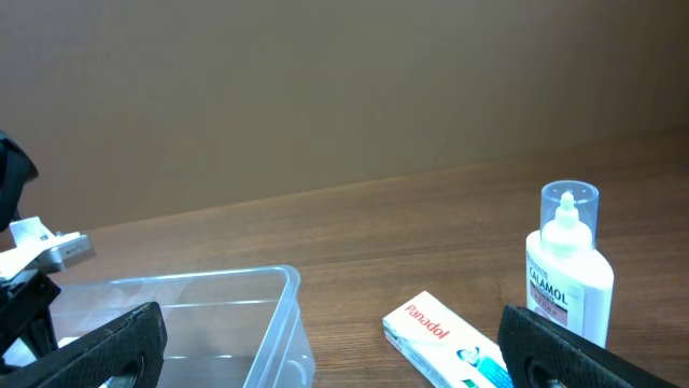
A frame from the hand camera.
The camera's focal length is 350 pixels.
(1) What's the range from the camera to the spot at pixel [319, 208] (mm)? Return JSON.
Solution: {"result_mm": 580}
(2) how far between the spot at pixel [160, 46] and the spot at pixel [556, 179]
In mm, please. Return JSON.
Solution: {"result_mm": 635}
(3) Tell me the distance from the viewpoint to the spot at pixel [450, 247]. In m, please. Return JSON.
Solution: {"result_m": 0.411}
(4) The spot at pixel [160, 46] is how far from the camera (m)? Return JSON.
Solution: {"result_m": 0.556}
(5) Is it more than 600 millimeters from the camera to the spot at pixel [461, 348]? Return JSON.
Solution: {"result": false}
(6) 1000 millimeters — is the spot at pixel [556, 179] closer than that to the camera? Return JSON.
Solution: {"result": true}
